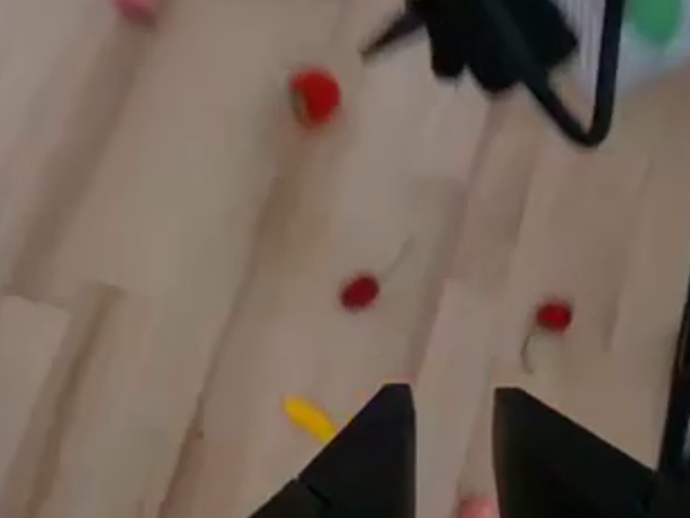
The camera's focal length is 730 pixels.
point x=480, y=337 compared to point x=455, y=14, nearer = Point x=455, y=14
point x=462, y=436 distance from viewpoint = 506 millimeters
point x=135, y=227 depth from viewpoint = 496 millimeters
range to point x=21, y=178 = 490 millimeters
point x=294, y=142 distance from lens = 536 millimeters
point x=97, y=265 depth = 485 millimeters
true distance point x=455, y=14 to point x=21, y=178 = 313 millimeters
